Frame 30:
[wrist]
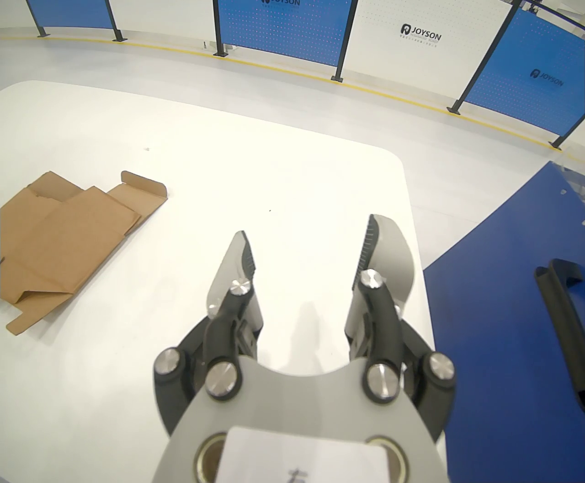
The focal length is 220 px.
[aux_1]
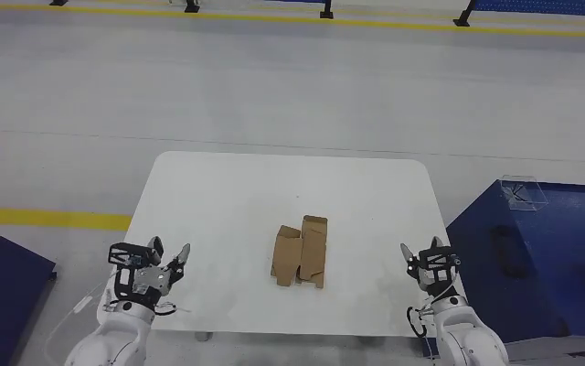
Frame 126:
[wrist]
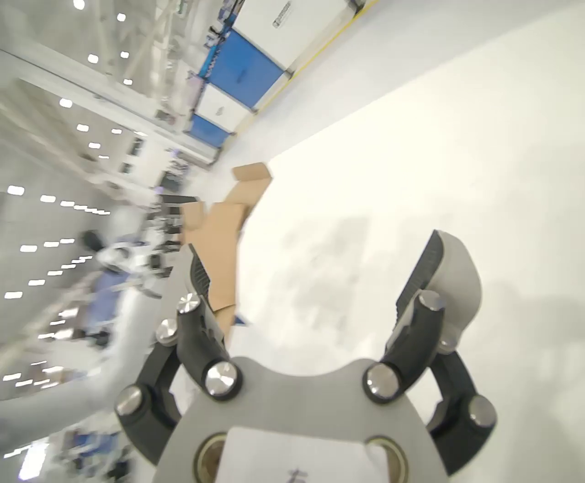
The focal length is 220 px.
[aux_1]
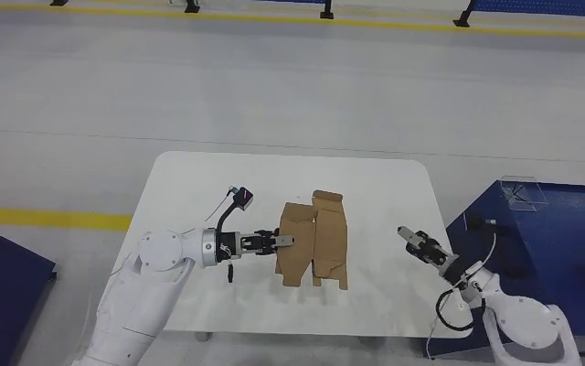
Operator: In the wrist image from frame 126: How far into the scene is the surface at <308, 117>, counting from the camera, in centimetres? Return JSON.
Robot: {"estimate_cm": 253.3}
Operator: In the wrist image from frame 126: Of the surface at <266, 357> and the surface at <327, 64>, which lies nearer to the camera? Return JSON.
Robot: {"estimate": "surface at <266, 357>"}
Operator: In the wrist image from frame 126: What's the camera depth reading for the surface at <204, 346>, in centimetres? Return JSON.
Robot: {"estimate_cm": 7.0}
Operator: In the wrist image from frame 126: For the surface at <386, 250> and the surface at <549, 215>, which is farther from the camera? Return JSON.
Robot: {"estimate": "surface at <386, 250>"}
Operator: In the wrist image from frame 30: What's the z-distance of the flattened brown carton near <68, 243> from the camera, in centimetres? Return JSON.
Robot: {"estimate_cm": 23.2}
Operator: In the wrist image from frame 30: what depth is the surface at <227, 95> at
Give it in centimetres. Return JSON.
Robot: {"estimate_cm": 209.3}
